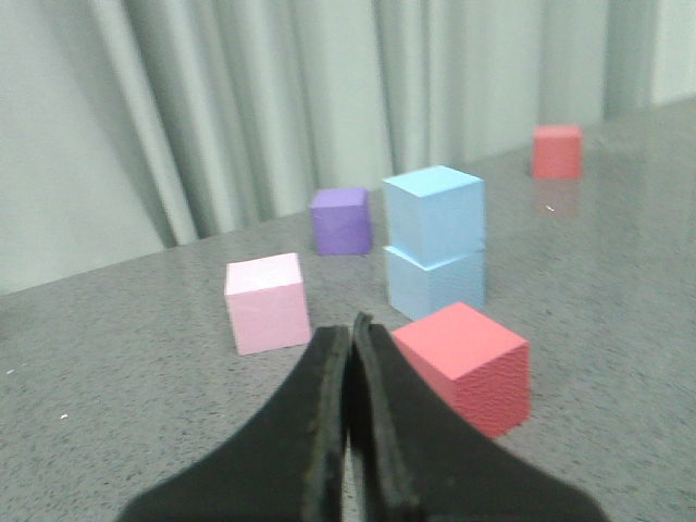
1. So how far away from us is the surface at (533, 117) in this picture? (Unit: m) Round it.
Approx. 0.92 m.
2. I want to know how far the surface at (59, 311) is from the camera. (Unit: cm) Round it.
Approx. 56 cm.
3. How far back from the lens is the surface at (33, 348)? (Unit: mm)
Approx. 501 mm.
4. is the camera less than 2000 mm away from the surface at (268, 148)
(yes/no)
Yes.
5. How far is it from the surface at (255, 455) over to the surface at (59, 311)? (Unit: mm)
Approx. 576 mm.
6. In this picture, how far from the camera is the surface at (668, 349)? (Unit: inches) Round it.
Approx. 16 in.
